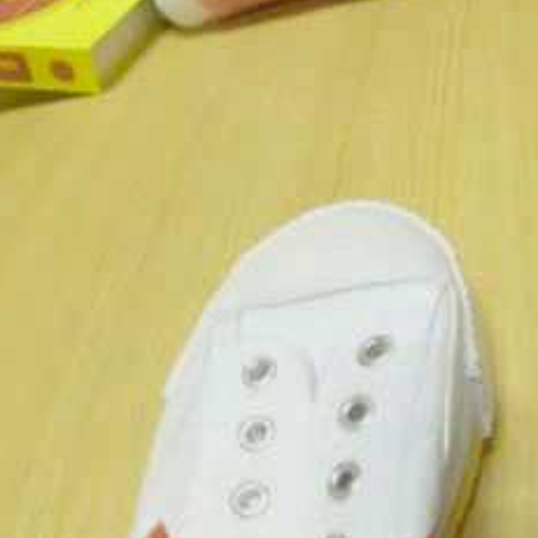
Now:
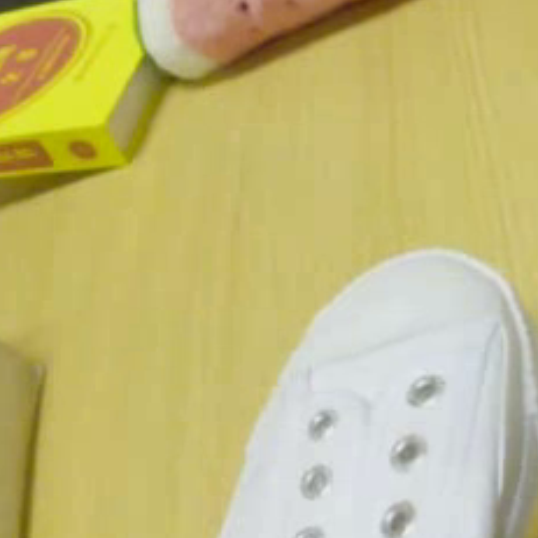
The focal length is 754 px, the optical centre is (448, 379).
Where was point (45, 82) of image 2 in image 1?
[48, 4]
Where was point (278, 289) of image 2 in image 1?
[204, 225]
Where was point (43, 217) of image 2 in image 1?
[8, 131]
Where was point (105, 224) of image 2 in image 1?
[64, 145]
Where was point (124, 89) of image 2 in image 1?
[118, 22]
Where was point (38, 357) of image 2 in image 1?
out of view
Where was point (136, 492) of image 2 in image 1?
[11, 396]
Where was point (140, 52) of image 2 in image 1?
out of view
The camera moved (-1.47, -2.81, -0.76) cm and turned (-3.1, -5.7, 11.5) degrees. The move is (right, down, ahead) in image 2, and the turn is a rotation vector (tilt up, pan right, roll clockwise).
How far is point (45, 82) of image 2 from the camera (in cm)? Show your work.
Match in image 1: (48, 4)
Lens distortion: too large to triangulate
Estimated depth: about 40.7 cm
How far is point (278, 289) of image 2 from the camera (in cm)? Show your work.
Match in image 1: (204, 225)
Lens distortion: too large to triangulate
Estimated depth: about 30.8 cm
